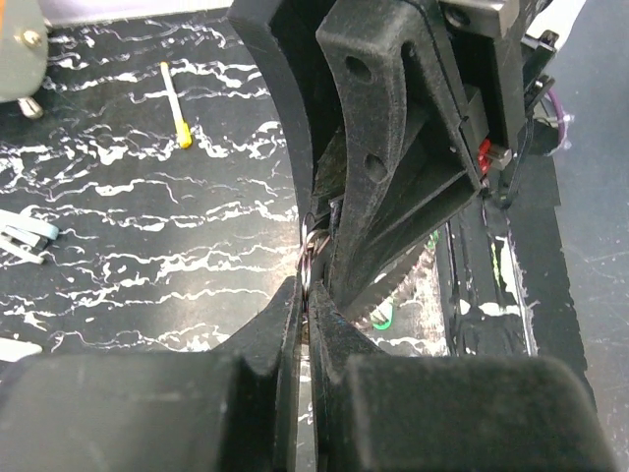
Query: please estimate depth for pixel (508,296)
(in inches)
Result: 16.4 inches
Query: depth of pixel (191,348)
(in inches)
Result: 17.1 inches
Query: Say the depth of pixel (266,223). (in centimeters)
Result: 46.8 centimeters
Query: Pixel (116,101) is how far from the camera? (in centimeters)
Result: 54.4 centimeters
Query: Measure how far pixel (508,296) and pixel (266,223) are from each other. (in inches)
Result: 11.2 inches
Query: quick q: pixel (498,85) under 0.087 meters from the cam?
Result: no
